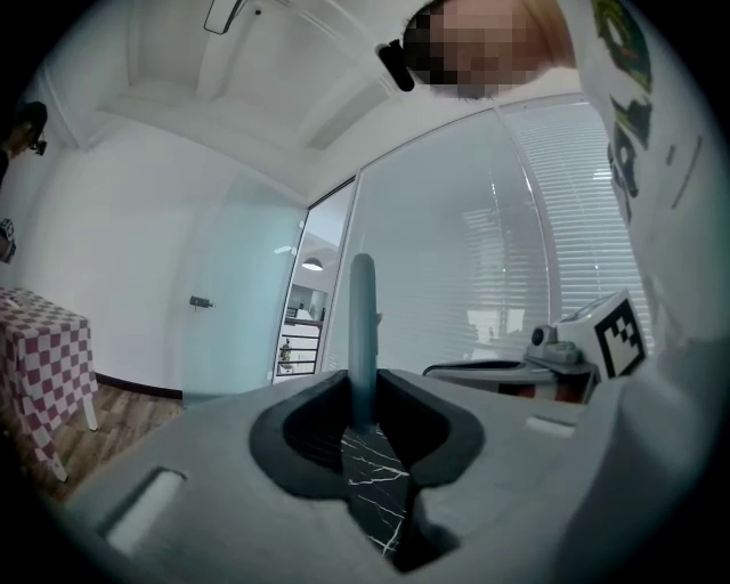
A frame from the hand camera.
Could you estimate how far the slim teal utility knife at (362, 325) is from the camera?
I'd say 107 mm.
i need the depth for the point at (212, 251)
Roughly 1209 mm from the viewpoint.
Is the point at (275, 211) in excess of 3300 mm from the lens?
no
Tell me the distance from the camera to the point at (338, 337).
The point at (338, 337) sits about 1004 mm away.
